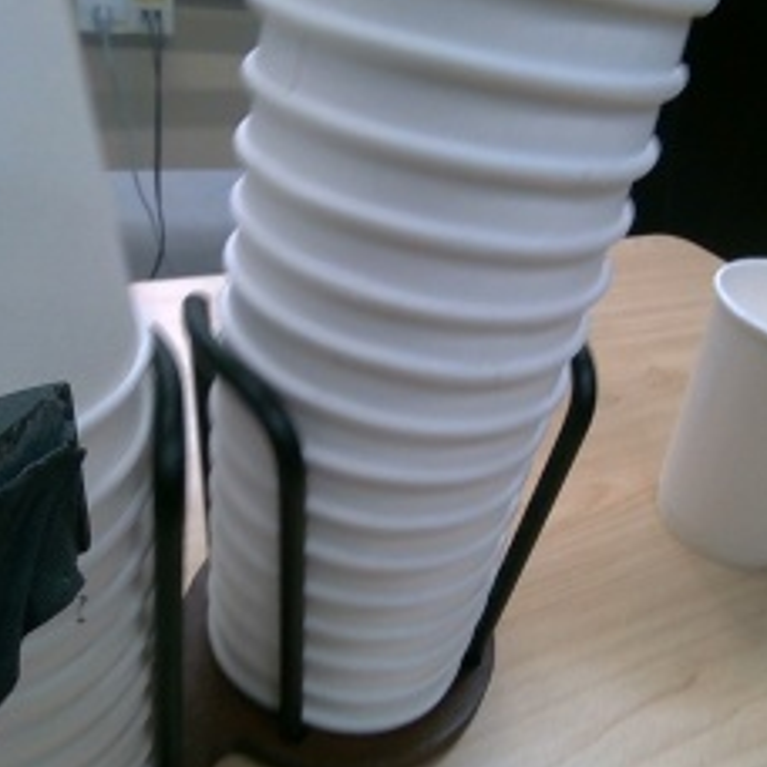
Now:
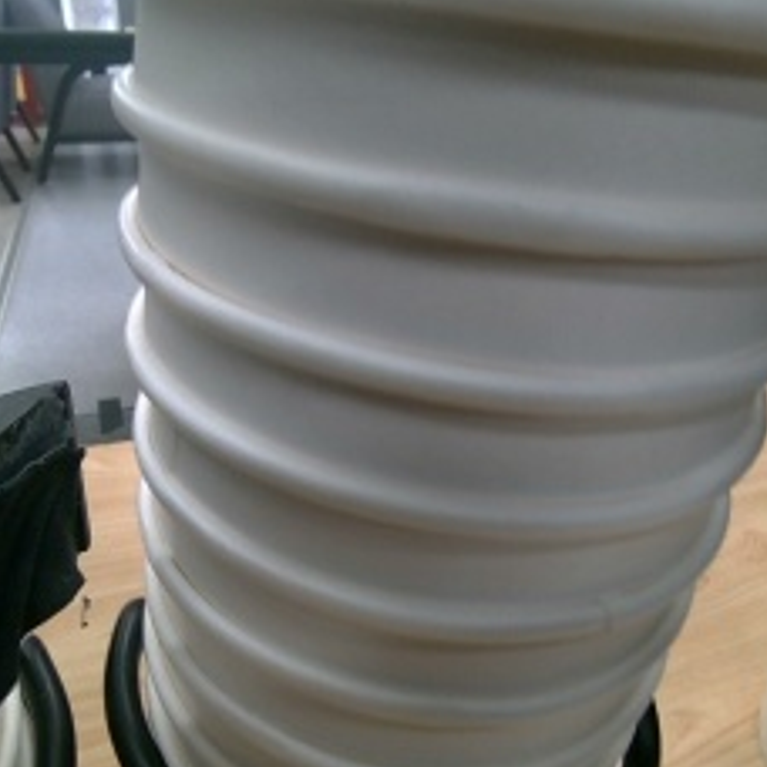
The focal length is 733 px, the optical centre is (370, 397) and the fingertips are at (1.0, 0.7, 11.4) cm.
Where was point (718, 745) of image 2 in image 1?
[625, 505]
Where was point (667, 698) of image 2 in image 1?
[584, 476]
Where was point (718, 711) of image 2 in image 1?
[624, 485]
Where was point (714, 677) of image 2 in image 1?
[622, 464]
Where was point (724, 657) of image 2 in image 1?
[630, 451]
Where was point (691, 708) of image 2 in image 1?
[603, 483]
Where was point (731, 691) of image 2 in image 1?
[634, 472]
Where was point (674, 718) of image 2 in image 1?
[590, 489]
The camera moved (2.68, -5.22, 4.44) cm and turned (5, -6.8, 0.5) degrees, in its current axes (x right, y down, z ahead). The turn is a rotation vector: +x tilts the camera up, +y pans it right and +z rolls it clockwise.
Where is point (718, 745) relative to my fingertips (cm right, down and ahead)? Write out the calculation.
In image 1: (625, 505)
Lens distortion: small
With the camera's turn undone = (625, 505) rotated by (-5, 6.8, -0.5) degrees = (734, 576)
Shift in y = 576 - 745 = -169 px
Pixels from centre = 576 - 397 = 179 px
Depth = (focal length · move down - pixels from centre · move ahead) / shift = (733 · (-5.22) - 179 · 4.44) / (-169) = (-3826.26 - 794.76) / (-169) = -4621.02 / (-169) = 27.3 cm
Right of the camera ≈ 13.1 cm
Down from the camera ≈ 13.1 cm
Offset = (right, down, depth) - fingertips = (13.1, 13.1, 27.3) - (1.0, 0.7, 11.4) = (12.1, 12.4, 15.9) cm
Would closing now pinch that exact spot? no
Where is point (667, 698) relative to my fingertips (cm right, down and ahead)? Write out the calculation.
In image 1: (584, 476)
Lens distortion: small
With the camera's turn undone = (584, 476) rotated by (-5, 6.8, -0.5) degrees = (687, 544)
Shift in y = 544 - 698 = -154 px
Pixels from centre = 544 - 397 = 147 px
Depth = (focal length · move down - pixels from centre · move ahead) / shift = (733 · (-5.22) - 147 · 4.44) / (-154) = (-3826.26 - 652.68) / (-154) = -4478.94 / (-154) = 29.1 cm
Right of the camera = (x - centre x) · depth / focal length = (667 - 370) · 29.1 / 733 = 11.8 cm
Down from the camera = (y - centre y) · depth / focal length = (698 - 397) · 29.1 / 733 = 11.9 cm
Offset = (right, down, depth) - fingertips = (11.8, 11.9, 29.1) - (1.0, 0.7, 11.4) = (10.8, 11.2, 17.7) cm
Would closing now pinch that exact spot? no
